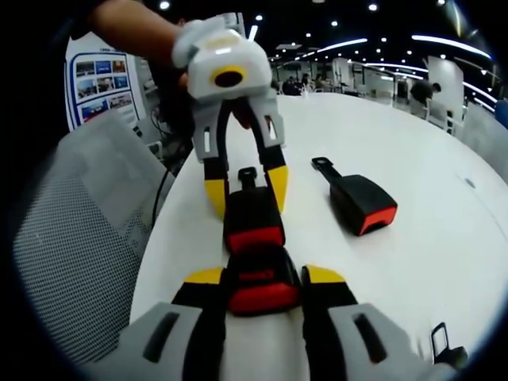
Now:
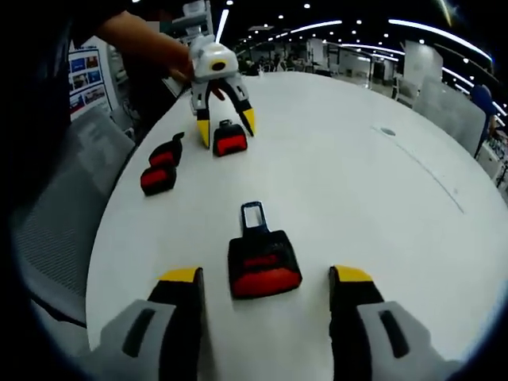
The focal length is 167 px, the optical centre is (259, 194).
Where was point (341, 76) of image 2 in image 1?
[368, 97]
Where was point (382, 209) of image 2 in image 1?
out of view
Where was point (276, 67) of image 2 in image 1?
[305, 87]
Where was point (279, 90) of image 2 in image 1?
[343, 116]
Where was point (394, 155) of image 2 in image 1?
[480, 214]
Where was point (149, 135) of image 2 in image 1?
[190, 160]
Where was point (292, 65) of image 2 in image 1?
[321, 86]
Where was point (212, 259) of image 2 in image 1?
out of view
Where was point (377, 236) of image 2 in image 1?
out of view
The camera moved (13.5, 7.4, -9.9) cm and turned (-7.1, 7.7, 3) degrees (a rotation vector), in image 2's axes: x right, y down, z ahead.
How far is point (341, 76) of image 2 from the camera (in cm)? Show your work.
Match in image 1: (368, 97)
Lens distortion: too large to triangulate
Depth: about 401.7 cm
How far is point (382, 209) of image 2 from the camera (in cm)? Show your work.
Match in image 1: out of view, so can't triangulate
Depth: about 15.2 cm
